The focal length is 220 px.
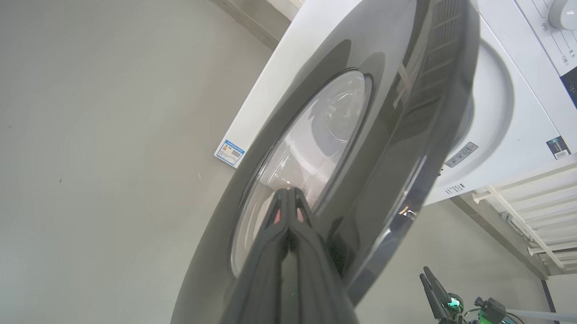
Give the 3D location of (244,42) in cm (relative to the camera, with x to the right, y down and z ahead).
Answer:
(-21.6, -57.3, 110.1)

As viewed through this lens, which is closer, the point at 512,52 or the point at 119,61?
the point at 512,52

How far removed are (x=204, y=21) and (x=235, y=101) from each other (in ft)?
1.494

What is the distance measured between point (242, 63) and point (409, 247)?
4.048 ft

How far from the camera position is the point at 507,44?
0.316m

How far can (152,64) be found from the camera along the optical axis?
30.83 inches

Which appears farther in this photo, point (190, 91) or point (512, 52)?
point (190, 91)

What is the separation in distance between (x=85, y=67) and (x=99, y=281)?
2.062 ft

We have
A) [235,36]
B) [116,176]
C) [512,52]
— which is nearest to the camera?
[512,52]

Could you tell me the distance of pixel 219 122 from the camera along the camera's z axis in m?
0.832

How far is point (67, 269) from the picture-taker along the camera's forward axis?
466mm

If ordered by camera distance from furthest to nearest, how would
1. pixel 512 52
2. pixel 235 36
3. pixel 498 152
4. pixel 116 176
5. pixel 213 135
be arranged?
pixel 235 36 → pixel 213 135 → pixel 116 176 → pixel 498 152 → pixel 512 52

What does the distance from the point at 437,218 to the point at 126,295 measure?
5.244 ft

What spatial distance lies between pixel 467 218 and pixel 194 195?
185.2cm

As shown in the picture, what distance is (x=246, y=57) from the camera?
3.476ft

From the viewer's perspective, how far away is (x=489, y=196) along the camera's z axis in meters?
1.570

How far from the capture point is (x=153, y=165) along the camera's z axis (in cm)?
65.7

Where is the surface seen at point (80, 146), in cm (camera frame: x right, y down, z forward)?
(-56.6, -2.4, 57.7)

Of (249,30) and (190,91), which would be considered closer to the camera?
(190,91)

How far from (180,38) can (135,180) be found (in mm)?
625

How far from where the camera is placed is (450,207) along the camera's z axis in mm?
1516

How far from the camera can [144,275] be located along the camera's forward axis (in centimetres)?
53.4

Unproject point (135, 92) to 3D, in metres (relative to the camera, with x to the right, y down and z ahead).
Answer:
(-0.504, -0.212, 0.716)
